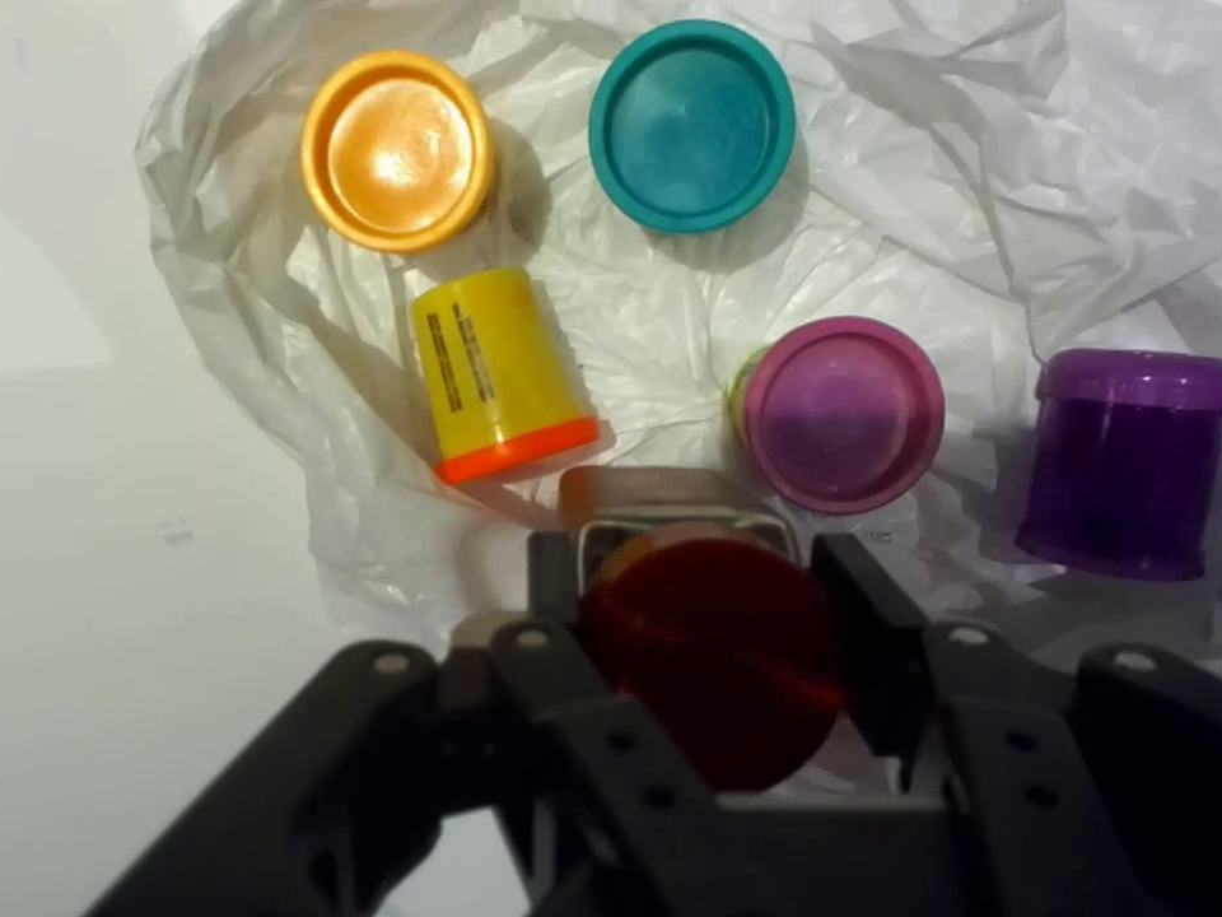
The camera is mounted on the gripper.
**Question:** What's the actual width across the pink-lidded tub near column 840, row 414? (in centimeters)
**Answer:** 5.1 centimeters

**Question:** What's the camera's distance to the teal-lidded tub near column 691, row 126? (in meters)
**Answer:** 0.235 meters

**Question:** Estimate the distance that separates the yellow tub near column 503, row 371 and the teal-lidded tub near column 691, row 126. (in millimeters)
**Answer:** 81 millimeters

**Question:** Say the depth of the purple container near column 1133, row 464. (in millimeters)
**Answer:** 249 millimeters

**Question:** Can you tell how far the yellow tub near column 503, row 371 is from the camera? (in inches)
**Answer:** 10.3 inches

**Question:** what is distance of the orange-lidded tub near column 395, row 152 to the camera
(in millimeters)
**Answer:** 246 millimeters

